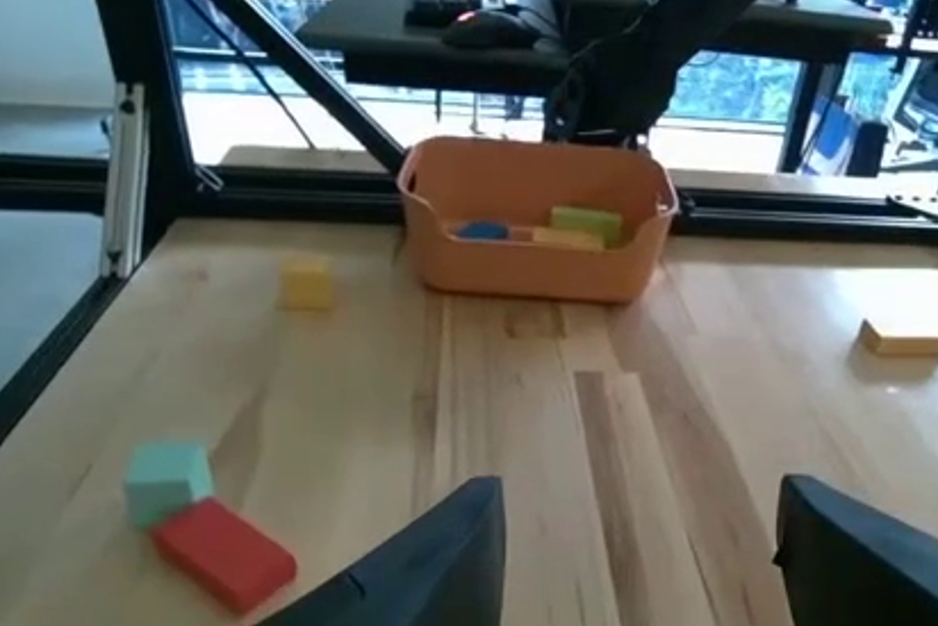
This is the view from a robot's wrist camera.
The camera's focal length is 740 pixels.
Question: I need to know whether the teal cube @ 169,476 is less than 8.8 inches from the hand's fingertips.
Answer: No.

Question: how far is the hand from the red block @ 215,547 at the finger tips
[inches] Leave out the unit.
Answer: 11.4

